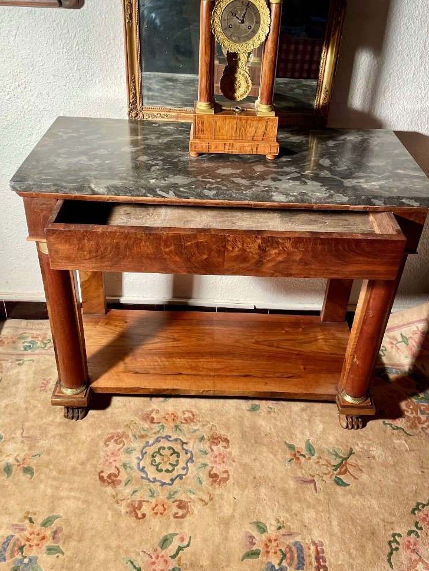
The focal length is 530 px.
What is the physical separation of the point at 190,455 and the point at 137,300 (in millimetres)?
735

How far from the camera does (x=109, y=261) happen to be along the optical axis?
132 cm

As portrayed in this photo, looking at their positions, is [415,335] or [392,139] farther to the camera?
[415,335]

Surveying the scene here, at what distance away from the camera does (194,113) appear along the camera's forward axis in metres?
1.47

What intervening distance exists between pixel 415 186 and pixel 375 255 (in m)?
0.26

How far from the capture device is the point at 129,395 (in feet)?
6.11

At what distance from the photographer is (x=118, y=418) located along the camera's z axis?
1783 mm

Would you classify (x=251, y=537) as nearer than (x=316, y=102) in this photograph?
Yes

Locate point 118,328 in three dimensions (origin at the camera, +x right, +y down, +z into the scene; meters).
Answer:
(-0.36, 0.16, 2.02)

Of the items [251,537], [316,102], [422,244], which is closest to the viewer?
[251,537]

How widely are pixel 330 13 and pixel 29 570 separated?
5.82 feet

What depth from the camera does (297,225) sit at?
1399 mm

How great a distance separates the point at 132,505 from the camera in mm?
1534

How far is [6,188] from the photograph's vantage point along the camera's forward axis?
1.92 m

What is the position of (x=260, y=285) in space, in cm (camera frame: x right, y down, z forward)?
(19, 0, 217)

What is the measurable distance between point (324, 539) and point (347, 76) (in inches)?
55.4

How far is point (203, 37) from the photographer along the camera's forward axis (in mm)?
1391

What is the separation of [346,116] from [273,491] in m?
1.23

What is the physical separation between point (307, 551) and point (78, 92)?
5.09 feet

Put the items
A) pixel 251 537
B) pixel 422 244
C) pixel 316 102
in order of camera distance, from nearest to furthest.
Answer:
pixel 251 537
pixel 316 102
pixel 422 244

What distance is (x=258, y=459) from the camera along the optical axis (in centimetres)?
168

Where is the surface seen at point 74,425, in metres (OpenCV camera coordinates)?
(-0.46, 0.46, 1.76)
